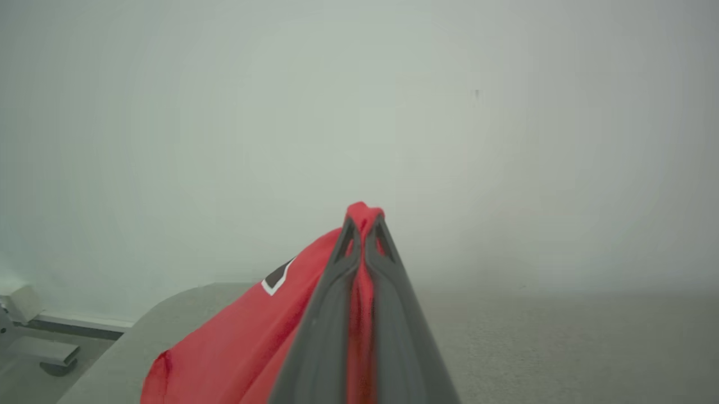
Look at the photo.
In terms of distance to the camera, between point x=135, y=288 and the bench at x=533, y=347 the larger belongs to point x=135, y=288.
